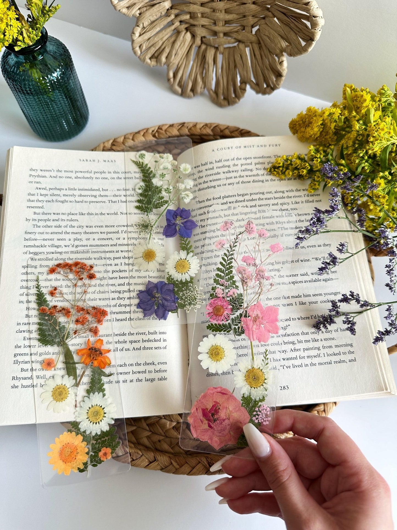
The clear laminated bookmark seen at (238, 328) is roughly 5.8 cm across.
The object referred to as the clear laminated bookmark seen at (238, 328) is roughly 15.4 cm long.
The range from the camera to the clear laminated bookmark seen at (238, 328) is 33.7 cm.
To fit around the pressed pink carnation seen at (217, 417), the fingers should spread 3.5 cm.
